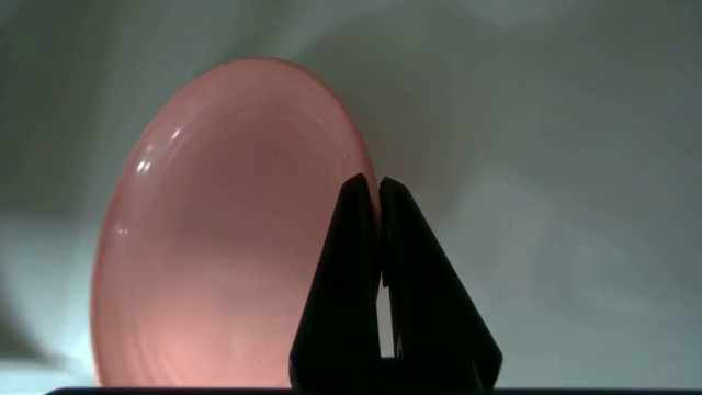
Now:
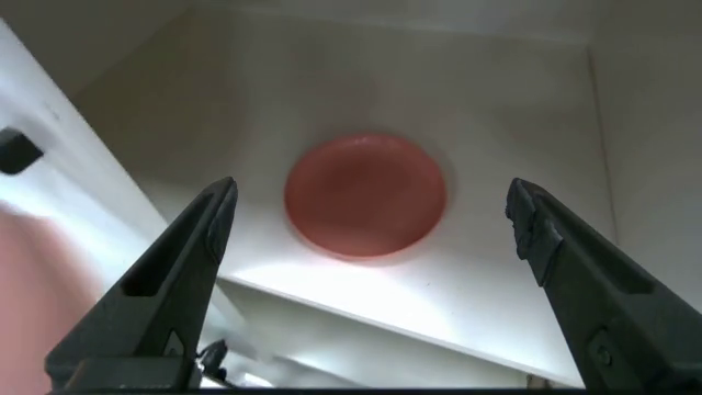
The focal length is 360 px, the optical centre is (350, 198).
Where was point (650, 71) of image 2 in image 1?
out of view
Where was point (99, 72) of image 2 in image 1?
out of view
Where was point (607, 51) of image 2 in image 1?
out of view
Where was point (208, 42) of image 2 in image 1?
out of view
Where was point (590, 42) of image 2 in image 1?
out of view
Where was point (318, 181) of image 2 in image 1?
[188, 186]
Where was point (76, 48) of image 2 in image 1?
out of view
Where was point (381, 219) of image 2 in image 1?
[298, 248]
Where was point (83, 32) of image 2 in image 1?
out of view
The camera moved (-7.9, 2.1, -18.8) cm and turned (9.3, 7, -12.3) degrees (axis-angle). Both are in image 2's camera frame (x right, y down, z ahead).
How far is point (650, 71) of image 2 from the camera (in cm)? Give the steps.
Match in image 1: out of view, so can't triangulate
Depth ≈ 33.2 cm
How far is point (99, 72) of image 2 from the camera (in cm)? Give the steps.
Match in image 1: out of view, so can't triangulate
Depth ≈ 53.3 cm
